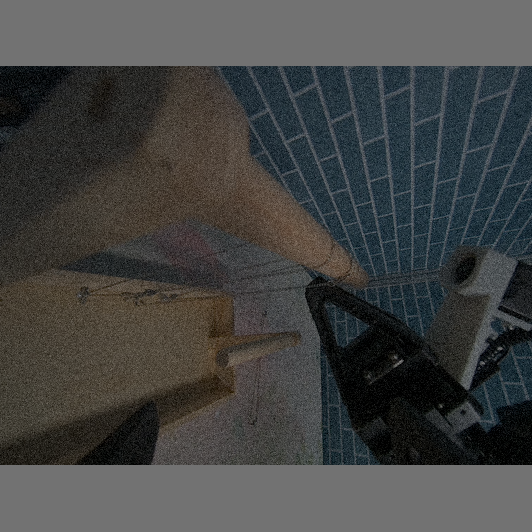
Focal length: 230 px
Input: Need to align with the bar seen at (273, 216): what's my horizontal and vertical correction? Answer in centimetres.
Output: 0.0 to the left / 7.1 up
